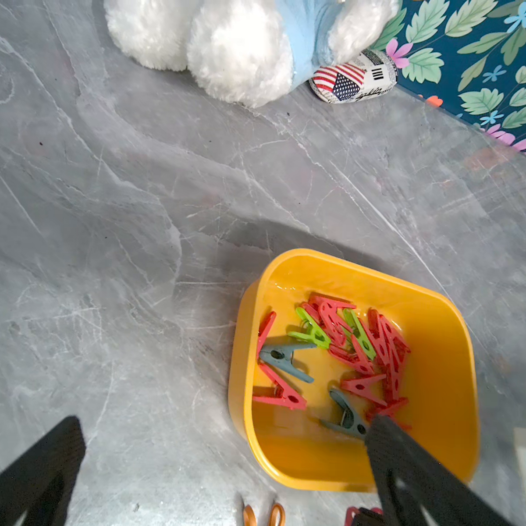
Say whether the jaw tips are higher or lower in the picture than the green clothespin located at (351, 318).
Lower.
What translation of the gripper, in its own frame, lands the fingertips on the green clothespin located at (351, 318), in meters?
right by 0.130; down by 0.105; forward by 0.197
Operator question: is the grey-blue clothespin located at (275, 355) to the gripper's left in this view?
No.
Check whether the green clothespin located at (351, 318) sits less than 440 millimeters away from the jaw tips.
Yes.
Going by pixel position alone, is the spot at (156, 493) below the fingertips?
Yes.
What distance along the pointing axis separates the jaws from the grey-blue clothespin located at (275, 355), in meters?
0.149
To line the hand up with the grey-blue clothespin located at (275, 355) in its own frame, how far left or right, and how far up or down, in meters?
right by 0.042; down by 0.109
